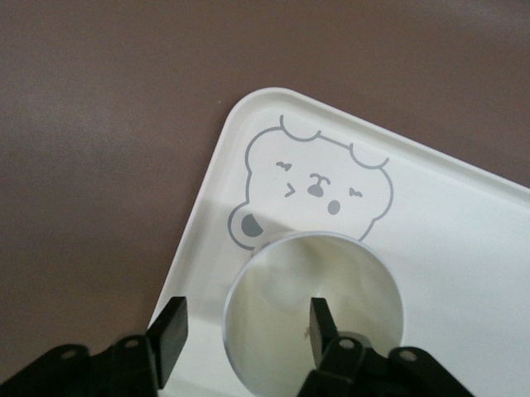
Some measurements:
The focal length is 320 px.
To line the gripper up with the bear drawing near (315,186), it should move 4 centimetres to the right and 7 centimetres up.
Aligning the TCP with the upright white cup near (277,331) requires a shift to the right.
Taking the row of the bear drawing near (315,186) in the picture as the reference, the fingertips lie below it.
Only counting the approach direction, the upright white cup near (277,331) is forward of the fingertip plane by 2 centimetres.
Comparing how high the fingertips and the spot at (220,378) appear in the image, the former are higher.
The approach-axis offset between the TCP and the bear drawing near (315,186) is 6 centimetres.
